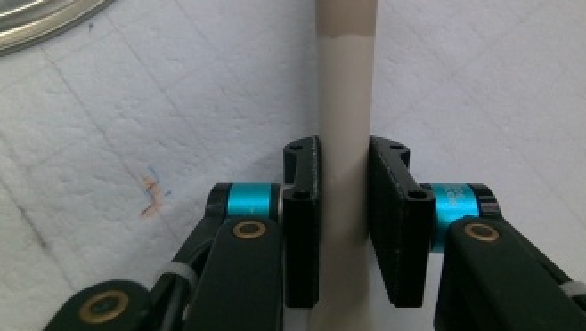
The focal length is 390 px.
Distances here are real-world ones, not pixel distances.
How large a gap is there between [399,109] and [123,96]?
0.082 m

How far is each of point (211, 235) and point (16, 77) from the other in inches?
3.05

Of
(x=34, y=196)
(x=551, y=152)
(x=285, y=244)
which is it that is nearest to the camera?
(x=285, y=244)

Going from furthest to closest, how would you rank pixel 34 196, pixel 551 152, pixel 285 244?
pixel 551 152, pixel 34 196, pixel 285 244

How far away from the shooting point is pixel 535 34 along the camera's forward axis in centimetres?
13.6

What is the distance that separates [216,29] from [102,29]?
0.033 metres

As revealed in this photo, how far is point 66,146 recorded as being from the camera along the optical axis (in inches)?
4.11

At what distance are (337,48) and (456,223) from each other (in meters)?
0.046

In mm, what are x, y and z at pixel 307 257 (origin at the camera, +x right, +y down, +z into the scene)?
(3, 18, 75)

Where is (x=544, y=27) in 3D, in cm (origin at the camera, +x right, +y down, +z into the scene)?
(9.3, -5.1, 13.8)

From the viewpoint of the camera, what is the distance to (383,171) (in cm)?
8.3

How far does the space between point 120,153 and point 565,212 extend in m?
0.136

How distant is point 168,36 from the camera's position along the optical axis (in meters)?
0.116

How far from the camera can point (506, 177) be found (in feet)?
0.394

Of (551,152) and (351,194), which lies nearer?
(351,194)

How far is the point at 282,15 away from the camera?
0.405 ft

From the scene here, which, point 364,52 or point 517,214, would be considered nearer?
point 364,52

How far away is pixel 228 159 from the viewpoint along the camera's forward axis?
110mm

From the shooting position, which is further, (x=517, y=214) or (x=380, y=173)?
(x=517, y=214)

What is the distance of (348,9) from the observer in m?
0.087

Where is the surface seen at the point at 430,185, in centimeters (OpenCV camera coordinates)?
(2.9, 0.4, 8.1)

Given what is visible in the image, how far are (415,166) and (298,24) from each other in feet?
0.193

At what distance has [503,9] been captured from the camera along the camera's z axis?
137 mm
